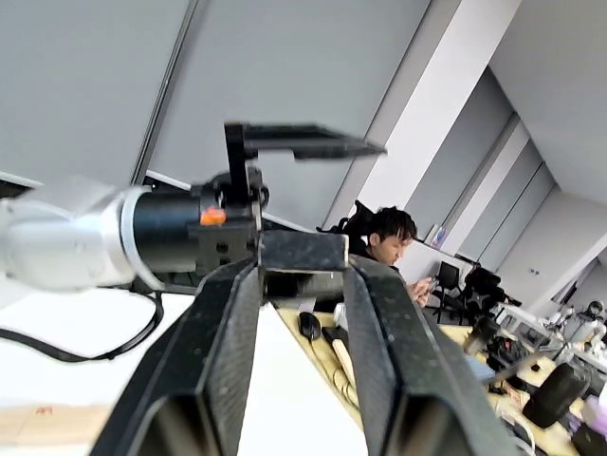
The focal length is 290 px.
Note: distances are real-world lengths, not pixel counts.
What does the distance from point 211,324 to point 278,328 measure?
654 mm

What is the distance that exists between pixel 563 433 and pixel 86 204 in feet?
4.31

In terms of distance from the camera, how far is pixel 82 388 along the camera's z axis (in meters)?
0.36

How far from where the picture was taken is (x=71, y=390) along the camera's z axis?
35.4 centimetres

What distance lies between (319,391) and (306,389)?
26 millimetres

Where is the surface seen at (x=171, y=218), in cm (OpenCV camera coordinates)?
(-7.2, -1.4, 15.7)

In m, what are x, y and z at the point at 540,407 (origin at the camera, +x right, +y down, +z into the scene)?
(0.725, 0.496, 0.873)

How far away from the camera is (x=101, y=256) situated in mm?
156

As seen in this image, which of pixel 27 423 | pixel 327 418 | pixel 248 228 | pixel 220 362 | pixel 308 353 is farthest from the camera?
pixel 308 353

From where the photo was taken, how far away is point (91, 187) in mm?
163

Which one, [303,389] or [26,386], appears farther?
[303,389]

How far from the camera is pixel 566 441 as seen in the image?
82.8cm

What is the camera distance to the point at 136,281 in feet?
0.59

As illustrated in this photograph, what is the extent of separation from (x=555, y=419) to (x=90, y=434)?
3.851 ft

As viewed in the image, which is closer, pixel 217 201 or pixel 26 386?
pixel 217 201

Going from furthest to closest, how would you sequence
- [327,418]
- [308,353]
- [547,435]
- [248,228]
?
1. [547,435]
2. [308,353]
3. [327,418]
4. [248,228]

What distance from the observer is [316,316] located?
0.80m

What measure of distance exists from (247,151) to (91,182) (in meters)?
0.09

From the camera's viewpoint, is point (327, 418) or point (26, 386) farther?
point (327, 418)

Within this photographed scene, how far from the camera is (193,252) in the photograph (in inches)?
6.36

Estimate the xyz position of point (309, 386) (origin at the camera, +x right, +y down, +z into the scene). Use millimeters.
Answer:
(12, 271, 553)

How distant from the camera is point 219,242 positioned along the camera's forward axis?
0.15 metres

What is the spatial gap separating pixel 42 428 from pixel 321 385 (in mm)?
422
